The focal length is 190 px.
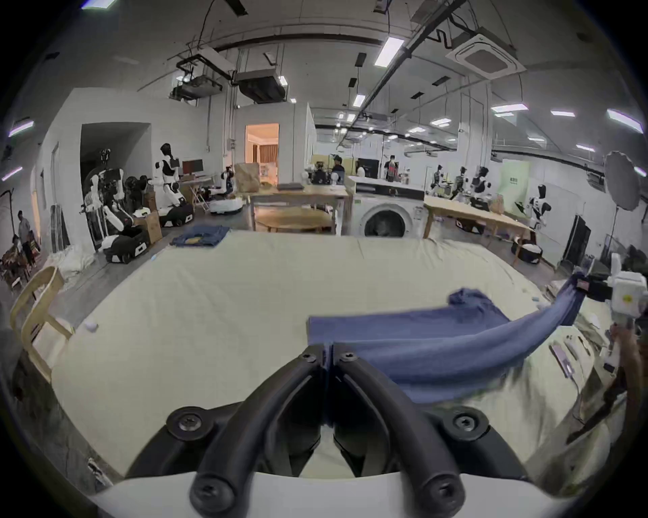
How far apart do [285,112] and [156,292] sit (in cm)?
644.8

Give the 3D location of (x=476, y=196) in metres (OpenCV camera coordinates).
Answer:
(3.464, -1.441, 3.337)

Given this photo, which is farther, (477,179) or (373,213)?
(477,179)

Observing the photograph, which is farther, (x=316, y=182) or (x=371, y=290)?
(x=316, y=182)

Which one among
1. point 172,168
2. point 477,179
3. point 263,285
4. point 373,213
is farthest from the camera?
point 477,179

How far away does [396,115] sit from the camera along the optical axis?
670.3 cm

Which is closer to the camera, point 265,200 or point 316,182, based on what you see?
point 265,200

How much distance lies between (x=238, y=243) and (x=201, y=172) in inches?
202.25

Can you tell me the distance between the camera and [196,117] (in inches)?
148.66

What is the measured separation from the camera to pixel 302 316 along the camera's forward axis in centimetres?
47.3

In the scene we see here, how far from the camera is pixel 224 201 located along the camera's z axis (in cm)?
333.6

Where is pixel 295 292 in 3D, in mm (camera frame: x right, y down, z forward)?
(-85, 98, 564)

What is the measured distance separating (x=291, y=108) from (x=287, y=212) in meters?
5.13

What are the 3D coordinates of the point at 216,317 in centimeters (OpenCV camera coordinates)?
(-27.7, 14.9, 43.2)

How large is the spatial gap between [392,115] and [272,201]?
8.68m

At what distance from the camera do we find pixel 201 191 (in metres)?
3.41

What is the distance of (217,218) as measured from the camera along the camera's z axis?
331.6 centimetres

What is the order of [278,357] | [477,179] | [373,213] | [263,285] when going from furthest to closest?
[477,179] → [373,213] → [263,285] → [278,357]

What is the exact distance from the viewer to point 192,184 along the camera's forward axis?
3.50 m

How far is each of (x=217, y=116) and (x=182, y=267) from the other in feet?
20.02

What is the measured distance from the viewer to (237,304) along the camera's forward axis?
48.7 centimetres

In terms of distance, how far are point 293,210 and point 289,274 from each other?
1.57 metres

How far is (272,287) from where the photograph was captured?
1.880 feet
